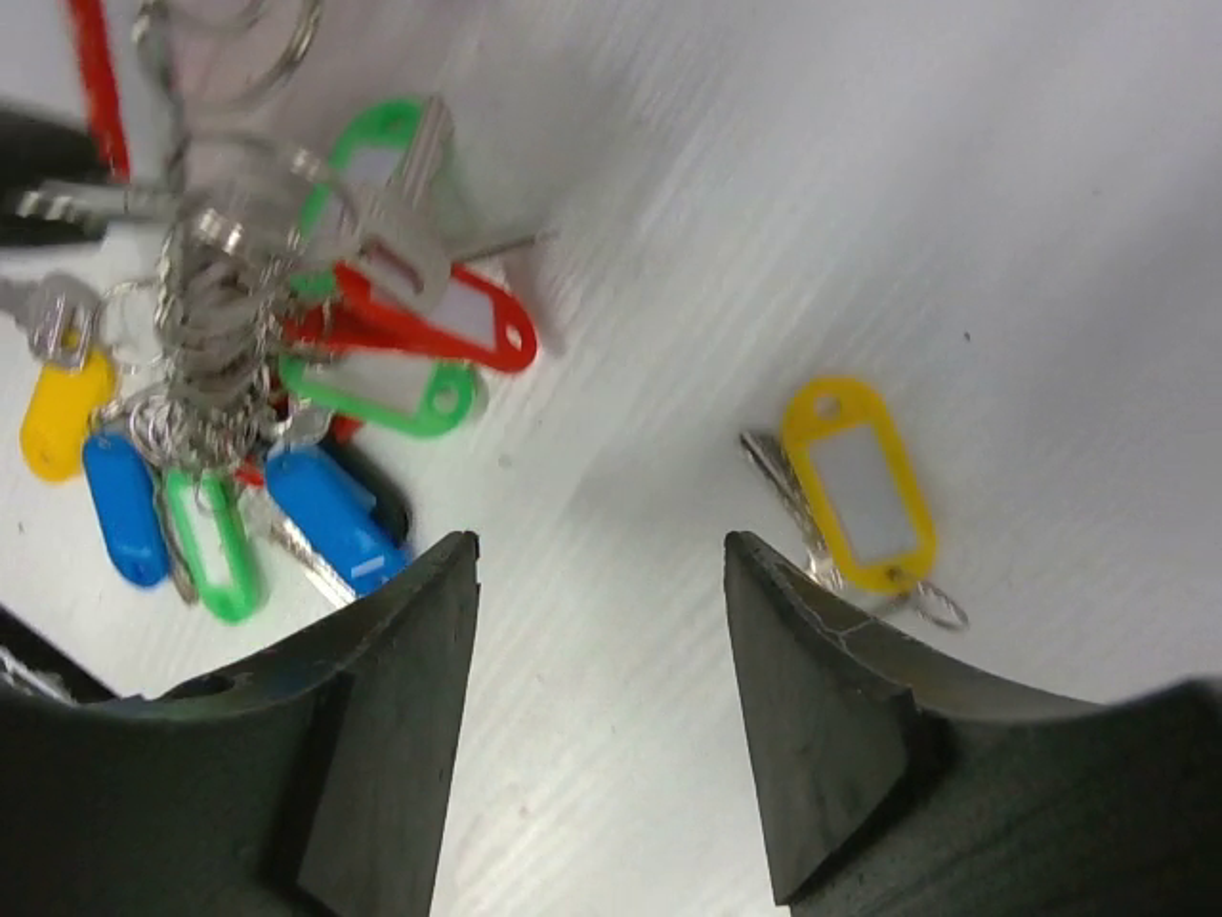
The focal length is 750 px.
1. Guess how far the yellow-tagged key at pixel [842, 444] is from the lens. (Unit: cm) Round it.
About 16 cm from the camera.
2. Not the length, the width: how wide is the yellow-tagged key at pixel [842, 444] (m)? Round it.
Probably around 0.02 m.
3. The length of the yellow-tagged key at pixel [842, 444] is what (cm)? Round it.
Probably 5 cm.
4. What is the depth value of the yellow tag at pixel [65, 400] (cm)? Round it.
21 cm from the camera.
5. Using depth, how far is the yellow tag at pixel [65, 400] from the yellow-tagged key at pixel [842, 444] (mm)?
Around 209 mm, point to point.
